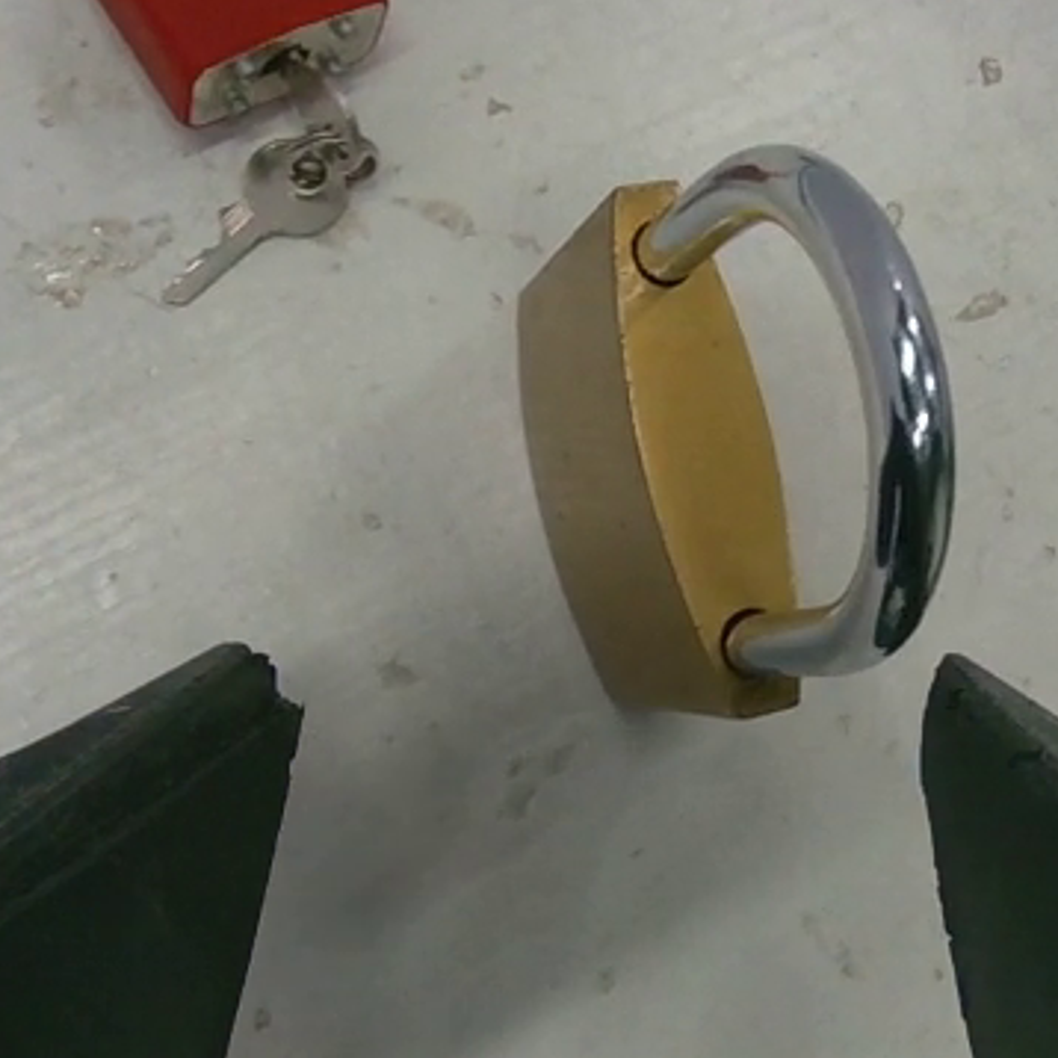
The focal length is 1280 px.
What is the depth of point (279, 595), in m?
0.19
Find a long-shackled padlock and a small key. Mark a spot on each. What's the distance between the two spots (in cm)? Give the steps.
Long-shackled padlock: pixel (648, 435), depth ≈ 15.3 cm
Small key: pixel (291, 205), depth ≈ 19.1 cm
Gap across the image ≈ 6.5 cm
Depth gap = 19.1 - 15.3 = 3.8 cm
Distance = sqrt(gap across the image^2 + depth gap^2) = sqrt(6.5^2 + 3.8^2) = 7.5 cm
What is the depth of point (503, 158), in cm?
20.4
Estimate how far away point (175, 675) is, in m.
0.13
